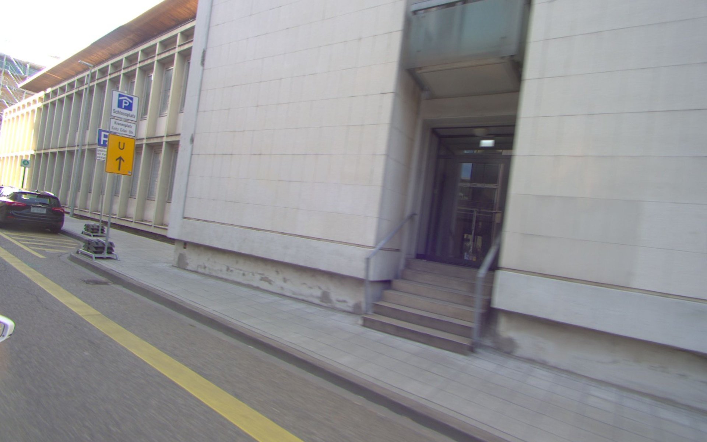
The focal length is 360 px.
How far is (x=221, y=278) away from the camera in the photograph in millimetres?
8090

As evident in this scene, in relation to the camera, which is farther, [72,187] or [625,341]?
[72,187]

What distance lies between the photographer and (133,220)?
16.5 metres

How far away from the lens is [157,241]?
14.7m

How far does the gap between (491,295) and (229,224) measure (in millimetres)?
5486

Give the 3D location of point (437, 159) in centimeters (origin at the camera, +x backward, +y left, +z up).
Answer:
(-782, -177, 148)

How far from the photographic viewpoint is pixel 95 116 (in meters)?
21.5

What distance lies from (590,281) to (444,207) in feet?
17.0

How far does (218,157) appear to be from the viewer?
27.3 feet

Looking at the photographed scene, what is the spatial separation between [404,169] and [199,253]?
5.21 m

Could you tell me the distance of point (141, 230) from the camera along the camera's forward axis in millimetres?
16025

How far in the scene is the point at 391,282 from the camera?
6301 mm

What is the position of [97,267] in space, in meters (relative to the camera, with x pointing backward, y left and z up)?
(-7.89, 5.60, -0.76)

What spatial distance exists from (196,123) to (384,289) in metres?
6.06

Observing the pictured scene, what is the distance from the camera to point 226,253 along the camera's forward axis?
8.06 metres

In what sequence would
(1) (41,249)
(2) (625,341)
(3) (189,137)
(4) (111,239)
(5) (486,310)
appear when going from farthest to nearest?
1. (4) (111,239)
2. (1) (41,249)
3. (3) (189,137)
4. (5) (486,310)
5. (2) (625,341)

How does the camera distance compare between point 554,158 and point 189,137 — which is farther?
point 189,137

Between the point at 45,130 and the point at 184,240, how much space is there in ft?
91.0

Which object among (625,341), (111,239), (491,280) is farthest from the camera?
(111,239)

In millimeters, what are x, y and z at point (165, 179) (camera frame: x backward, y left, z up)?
(-15511, 8113, 2129)

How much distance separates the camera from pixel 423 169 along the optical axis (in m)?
7.24

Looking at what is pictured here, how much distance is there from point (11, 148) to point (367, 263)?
44287 millimetres

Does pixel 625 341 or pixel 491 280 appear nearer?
pixel 625 341
